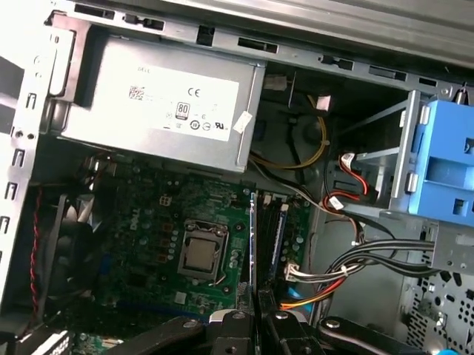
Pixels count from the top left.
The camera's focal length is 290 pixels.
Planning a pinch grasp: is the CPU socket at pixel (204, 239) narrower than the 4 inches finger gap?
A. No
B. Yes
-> B
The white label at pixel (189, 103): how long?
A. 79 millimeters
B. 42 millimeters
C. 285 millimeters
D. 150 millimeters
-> A
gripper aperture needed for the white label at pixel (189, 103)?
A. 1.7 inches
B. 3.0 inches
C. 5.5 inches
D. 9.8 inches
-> A
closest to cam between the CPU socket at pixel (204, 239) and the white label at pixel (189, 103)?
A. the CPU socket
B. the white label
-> B
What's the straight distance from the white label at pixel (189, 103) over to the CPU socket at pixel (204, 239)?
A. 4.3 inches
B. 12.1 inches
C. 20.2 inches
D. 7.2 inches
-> D
